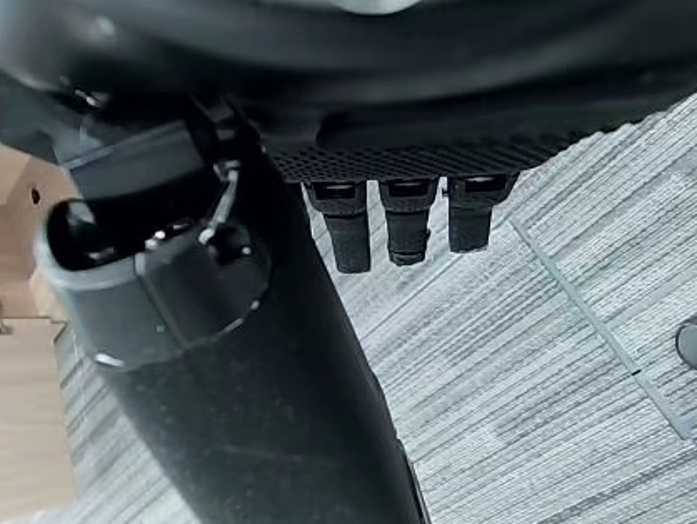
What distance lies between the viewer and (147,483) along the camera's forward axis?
3.179 feet

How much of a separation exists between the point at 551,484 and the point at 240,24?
0.64 meters

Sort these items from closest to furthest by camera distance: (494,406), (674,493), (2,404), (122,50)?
1. (122,50)
2. (674,493)
3. (494,406)
4. (2,404)

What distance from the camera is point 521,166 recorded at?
0.09 meters

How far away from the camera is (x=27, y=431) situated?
101.0 centimetres

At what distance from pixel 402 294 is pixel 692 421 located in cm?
35.6

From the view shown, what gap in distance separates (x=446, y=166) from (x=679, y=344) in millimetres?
550

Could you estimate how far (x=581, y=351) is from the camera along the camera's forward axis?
22.25 inches

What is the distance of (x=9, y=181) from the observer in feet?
3.89

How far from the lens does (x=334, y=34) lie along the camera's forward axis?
0.155 feet

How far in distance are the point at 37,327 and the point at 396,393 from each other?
0.86 meters

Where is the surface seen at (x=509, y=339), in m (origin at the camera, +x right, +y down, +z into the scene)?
(0.196, 0.095, 0.609)

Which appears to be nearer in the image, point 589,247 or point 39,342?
point 589,247

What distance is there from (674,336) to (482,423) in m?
0.23

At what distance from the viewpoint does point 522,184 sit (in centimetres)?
61.5

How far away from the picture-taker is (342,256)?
190 mm

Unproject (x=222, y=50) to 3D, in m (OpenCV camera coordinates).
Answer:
(-0.012, -0.019, 0.048)

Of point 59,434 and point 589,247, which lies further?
point 59,434

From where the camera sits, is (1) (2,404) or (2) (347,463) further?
(1) (2,404)

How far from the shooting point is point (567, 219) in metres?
0.58

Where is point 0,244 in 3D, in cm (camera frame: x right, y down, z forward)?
(-77.0, -3.6, 113.1)

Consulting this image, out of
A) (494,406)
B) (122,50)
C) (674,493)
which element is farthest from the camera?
(494,406)

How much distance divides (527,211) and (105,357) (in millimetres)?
608
